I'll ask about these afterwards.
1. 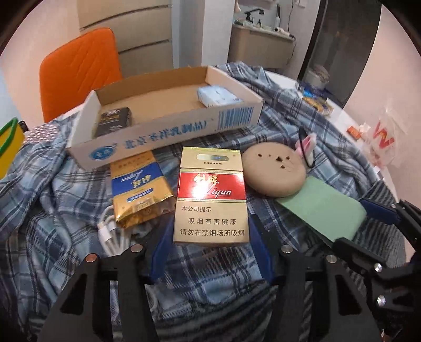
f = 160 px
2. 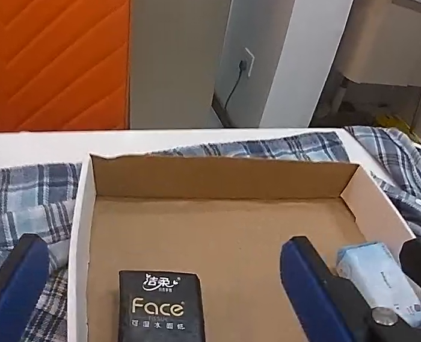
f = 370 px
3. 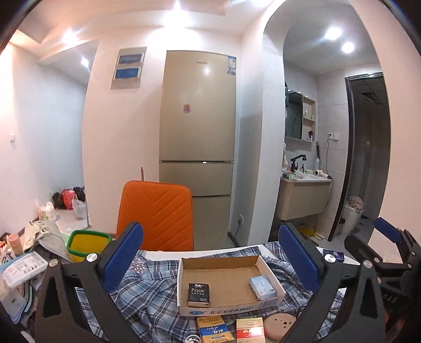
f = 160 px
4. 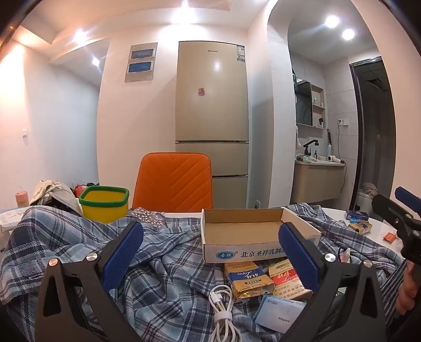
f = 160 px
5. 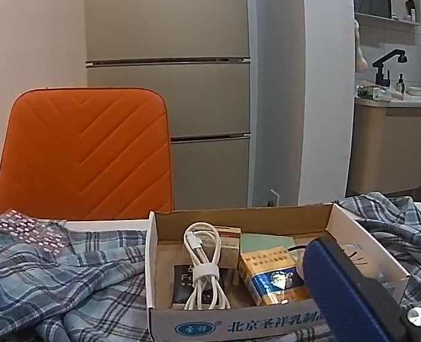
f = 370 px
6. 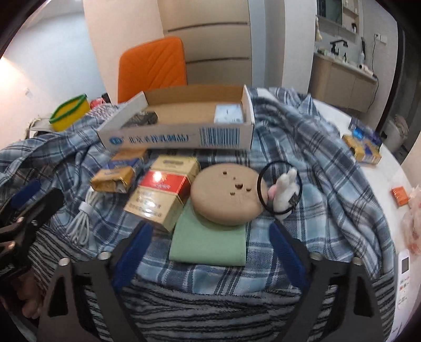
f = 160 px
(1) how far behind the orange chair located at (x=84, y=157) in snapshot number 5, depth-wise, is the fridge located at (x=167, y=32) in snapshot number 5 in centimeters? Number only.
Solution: 35.5
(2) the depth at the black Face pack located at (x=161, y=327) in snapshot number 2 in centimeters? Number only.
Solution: 18.4
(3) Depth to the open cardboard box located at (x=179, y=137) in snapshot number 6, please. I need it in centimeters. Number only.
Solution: 20.2
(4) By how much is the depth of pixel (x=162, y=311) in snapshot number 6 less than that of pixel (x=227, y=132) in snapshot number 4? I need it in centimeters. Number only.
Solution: 100.4
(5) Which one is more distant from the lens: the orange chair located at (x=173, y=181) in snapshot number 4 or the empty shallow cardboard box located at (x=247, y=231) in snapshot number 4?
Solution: orange chair
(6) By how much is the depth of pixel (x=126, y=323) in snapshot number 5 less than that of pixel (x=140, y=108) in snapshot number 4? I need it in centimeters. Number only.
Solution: 112.4
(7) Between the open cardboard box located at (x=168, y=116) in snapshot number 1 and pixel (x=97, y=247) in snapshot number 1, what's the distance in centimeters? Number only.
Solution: 15.2
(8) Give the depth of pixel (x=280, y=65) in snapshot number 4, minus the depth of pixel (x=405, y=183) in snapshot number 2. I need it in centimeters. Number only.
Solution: 73.3
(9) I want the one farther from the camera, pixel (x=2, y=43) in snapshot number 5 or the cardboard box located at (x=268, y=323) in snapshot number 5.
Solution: pixel (x=2, y=43) in snapshot number 5
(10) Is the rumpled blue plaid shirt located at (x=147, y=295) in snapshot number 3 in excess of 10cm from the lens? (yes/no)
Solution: Yes.
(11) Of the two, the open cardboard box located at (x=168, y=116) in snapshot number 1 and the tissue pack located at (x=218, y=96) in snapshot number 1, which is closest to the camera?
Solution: open cardboard box
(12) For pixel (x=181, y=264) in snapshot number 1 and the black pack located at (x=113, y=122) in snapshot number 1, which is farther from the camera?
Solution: black pack located at (x=113, y=122) in snapshot number 1
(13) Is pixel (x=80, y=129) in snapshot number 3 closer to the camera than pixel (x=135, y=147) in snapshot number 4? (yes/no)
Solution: No.
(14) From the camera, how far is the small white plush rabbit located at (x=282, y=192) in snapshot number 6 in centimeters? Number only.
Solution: 14.4
